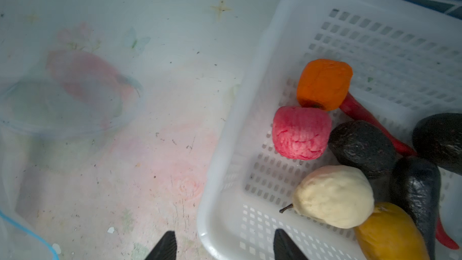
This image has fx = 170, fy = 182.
1. For this image, determine the depth of the white basket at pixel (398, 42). I need it in millimetres. Roughly is fine.
173 millimeters, roughly.
2. Measure the sideways offset of the white basket from the jaws. I need it in millimetres. Roughly is fine.
Estimate: 180 millimeters right.
3. in gripper-cam coordinates, is the white basket an up move or a down move?
Up, toward the white basket.
